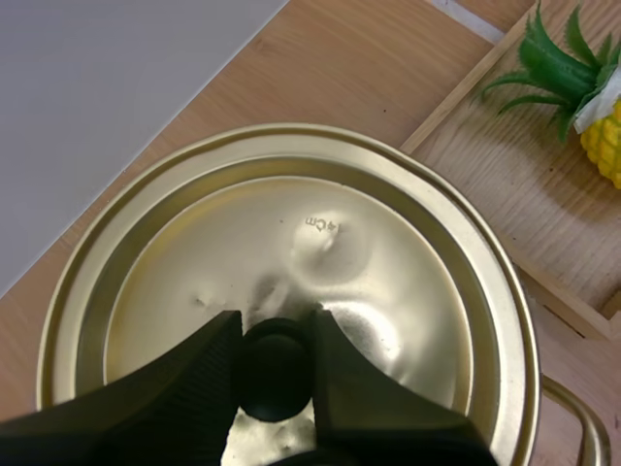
depth from camera for point (81,104)
Measure in mm. No need to be exact. Digits only.
295

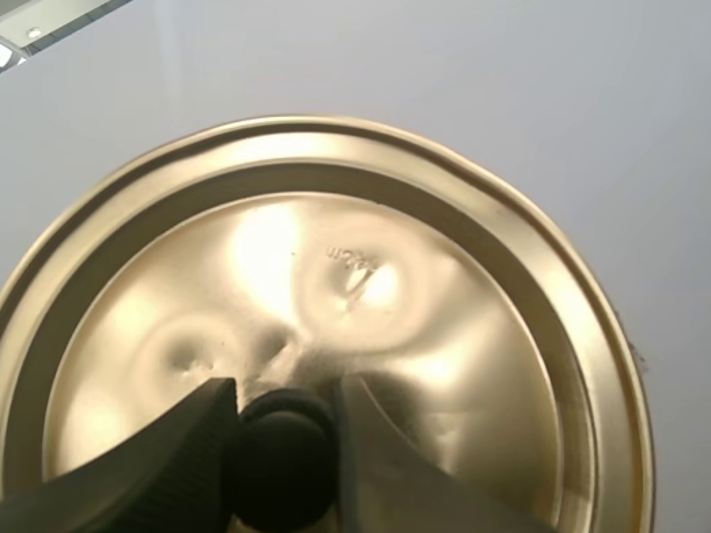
depth from camera for point (185,170)
Measure in mm. No need to be exact. Digits only.
141

